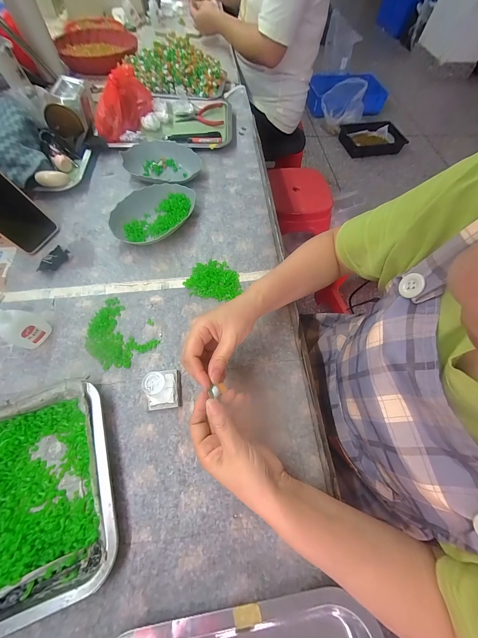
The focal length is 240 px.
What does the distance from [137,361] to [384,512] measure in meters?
0.431

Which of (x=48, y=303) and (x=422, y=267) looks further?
(x=48, y=303)

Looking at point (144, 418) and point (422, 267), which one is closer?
point (422, 267)

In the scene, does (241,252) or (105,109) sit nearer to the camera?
(241,252)

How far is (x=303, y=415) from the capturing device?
31.7 centimetres

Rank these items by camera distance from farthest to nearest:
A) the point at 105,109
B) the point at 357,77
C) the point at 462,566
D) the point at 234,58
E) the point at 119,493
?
1. the point at 357,77
2. the point at 234,58
3. the point at 105,109
4. the point at 119,493
5. the point at 462,566

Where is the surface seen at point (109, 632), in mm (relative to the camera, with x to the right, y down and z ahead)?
(-124, 300, 226)

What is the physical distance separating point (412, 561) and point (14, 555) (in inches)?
15.23

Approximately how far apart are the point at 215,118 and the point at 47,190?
1.397 feet

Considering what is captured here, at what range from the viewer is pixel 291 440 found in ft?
0.993

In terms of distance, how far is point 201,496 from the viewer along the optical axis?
0.275m

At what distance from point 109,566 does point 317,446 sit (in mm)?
250

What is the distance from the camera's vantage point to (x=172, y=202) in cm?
46.3

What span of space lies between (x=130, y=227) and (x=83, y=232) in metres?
0.088

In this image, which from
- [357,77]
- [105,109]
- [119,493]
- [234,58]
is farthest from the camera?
[357,77]

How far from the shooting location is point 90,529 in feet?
0.832

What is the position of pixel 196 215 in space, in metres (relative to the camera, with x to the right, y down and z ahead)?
(-0.085, -0.202, 0.469)

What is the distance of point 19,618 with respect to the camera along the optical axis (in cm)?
21.5

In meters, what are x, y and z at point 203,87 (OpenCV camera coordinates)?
(-0.091, -0.587, 0.610)

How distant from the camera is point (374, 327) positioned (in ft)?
0.853

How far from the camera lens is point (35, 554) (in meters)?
0.238

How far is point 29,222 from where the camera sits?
399 millimetres

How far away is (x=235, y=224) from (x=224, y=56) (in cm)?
75.1
